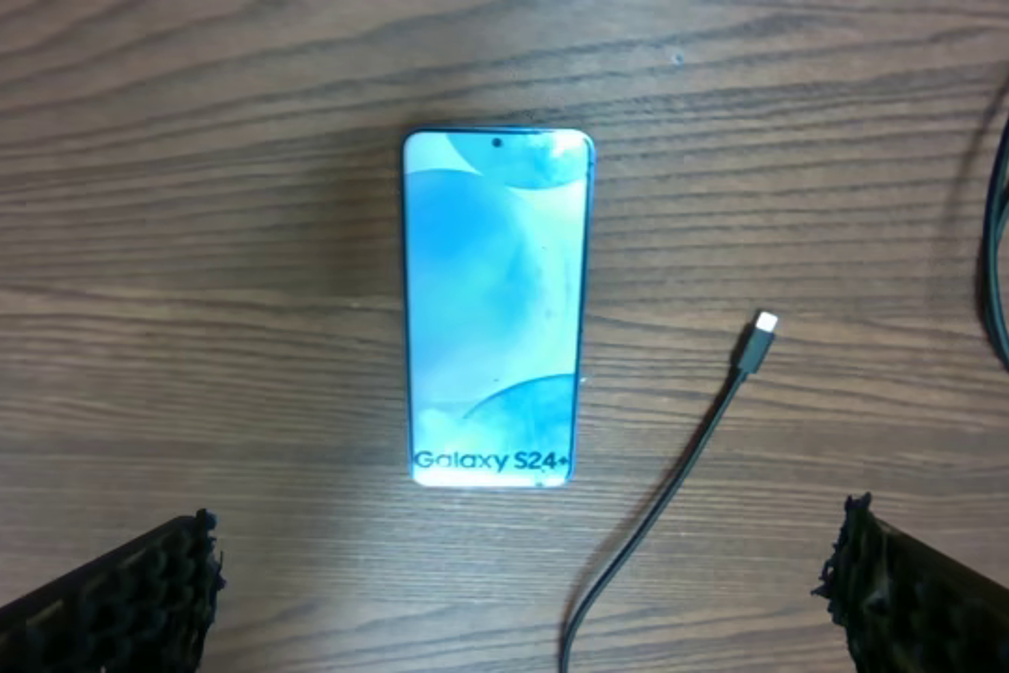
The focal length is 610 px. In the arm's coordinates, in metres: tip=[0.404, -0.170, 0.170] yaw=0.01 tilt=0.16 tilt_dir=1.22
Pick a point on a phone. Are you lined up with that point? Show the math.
Phone: pixel (497, 180)
Going straight down, the gripper lands at: (481, 299)
Gap right in the image ≈ 0.006 m
Gap up in the image ≈ 0.049 m
Image right, in the arm's axes = (cos(yaw), sin(yaw)) = (cos(0.01), sin(0.01)) = (1.000, 0.010)
Image up, in the arm's axes = (-sin(yaw), cos(yaw)) = (-0.010, 1.000)
Move = gap right × image right + gap up × image up = 0.006 × (1.000, 0.010) + 0.049 × (-0.010, 1.000) = (0.006, 0.049) m
Goal = tip + move = (0.404, -0.170) + (0.006, 0.049) = (0.410, -0.121) m
Length of the move = √(0.006² + 0.049²) = 0.049 m
Lined up (within 0.02 m)? 0.049 ≥ 0.02, so no
